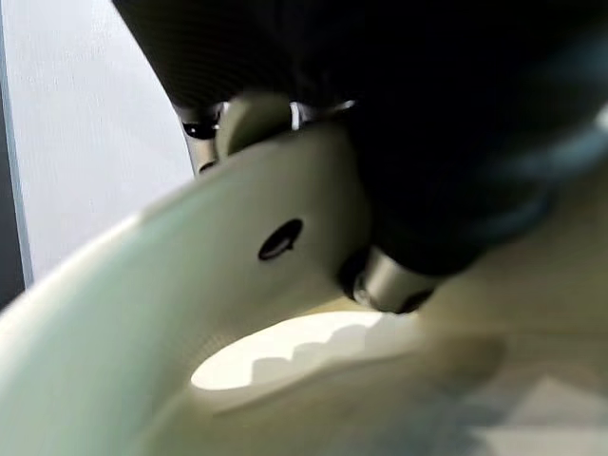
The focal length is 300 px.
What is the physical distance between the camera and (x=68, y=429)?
2.93 inches

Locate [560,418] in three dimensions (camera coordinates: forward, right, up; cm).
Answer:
(7.3, 6.1, -4.2)

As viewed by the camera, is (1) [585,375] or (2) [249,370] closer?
(1) [585,375]

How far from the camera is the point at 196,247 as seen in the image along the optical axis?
0.067m

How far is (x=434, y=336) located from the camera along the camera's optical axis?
0.091 metres

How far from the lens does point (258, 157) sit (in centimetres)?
6.3

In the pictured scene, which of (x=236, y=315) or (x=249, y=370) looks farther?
(x=249, y=370)

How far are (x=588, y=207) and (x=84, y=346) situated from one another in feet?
0.395

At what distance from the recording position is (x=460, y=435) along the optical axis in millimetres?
67

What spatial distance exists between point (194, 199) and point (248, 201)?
0.45 inches

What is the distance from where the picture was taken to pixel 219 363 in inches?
4.12

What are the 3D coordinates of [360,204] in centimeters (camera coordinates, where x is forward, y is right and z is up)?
(7.4, 1.2, 1.0)

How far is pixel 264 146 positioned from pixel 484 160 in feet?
0.136

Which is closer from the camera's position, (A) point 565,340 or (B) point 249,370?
(A) point 565,340

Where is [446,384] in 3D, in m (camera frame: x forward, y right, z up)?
(0.082, 0.037, -0.038)

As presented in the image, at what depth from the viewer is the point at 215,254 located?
0.225ft

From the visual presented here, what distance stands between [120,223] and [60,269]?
17.6cm

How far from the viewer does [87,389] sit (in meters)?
0.074

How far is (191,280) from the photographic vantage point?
65mm

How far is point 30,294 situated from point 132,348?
2.5 centimetres

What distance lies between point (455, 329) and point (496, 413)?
0.88 inches
